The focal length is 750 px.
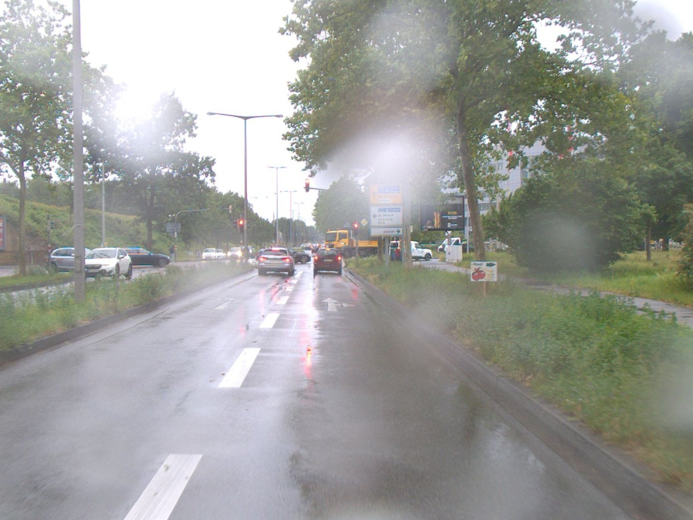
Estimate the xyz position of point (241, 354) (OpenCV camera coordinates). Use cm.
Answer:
(-152, 129, 1086)

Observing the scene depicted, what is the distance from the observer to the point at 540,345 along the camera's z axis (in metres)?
7.97

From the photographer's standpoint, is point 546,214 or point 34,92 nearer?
point 34,92

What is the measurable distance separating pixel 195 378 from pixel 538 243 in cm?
2858

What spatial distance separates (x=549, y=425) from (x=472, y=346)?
13.7 feet

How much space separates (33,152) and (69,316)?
2613 cm

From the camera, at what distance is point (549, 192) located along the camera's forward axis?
3445 cm

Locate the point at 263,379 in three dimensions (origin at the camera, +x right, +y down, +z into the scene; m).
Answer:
(-0.98, 1.34, 8.91)

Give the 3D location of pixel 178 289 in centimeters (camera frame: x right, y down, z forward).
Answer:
(-493, 83, 2210)

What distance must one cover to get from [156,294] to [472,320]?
10752 mm

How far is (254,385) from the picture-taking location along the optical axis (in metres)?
8.49

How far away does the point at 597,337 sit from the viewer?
8.11 meters

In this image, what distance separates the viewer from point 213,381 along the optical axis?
8.77 m

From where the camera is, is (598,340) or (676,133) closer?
(598,340)

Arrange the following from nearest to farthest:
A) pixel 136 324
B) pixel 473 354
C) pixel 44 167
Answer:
pixel 473 354 < pixel 136 324 < pixel 44 167

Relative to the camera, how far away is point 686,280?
77.3 feet

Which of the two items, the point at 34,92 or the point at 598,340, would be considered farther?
the point at 34,92

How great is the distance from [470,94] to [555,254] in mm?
20247

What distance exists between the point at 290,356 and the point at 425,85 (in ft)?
34.0

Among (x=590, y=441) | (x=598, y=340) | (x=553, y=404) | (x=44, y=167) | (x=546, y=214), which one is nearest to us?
(x=590, y=441)

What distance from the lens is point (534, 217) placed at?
1349 inches

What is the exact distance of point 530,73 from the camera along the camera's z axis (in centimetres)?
1556

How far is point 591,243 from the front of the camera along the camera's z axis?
36.0 meters
